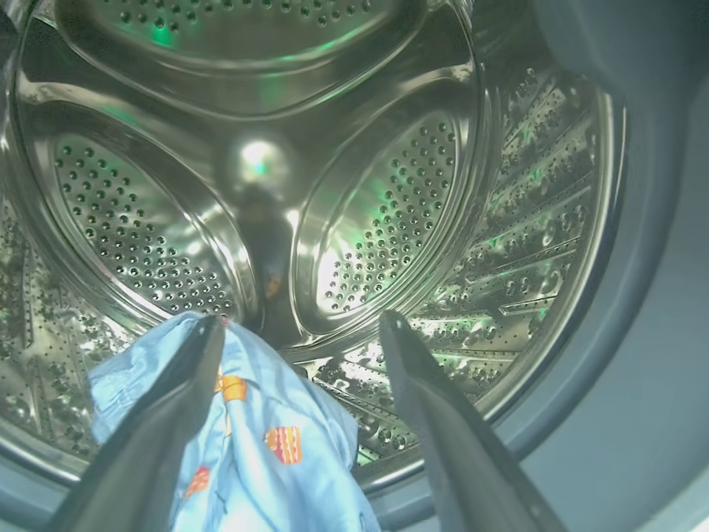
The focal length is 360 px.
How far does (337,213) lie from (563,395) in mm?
316

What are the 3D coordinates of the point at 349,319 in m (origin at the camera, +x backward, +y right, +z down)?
(-0.514, -0.008, 0.076)

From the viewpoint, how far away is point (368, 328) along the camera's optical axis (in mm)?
482

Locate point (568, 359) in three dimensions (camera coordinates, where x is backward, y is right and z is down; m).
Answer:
(-0.184, 0.103, 0.045)

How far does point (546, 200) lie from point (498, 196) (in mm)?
80

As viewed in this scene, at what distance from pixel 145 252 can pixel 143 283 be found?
0.129ft

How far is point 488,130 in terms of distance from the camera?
0.42 metres

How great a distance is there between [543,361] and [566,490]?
6.0 cm

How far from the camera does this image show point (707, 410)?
122 mm

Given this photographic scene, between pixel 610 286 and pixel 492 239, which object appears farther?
pixel 492 239

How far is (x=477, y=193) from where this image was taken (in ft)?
1.49

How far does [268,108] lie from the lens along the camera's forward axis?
0.38m

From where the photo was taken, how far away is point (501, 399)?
213mm

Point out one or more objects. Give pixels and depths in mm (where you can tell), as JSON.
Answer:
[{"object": "clothes", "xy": [268, 444]}, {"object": "steel drum", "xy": [135, 222], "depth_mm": 390}]

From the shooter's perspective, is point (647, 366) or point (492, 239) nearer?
point (647, 366)

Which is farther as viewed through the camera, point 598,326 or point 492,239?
point 492,239

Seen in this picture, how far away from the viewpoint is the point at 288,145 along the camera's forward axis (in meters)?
0.40

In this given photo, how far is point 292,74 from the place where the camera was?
365 mm
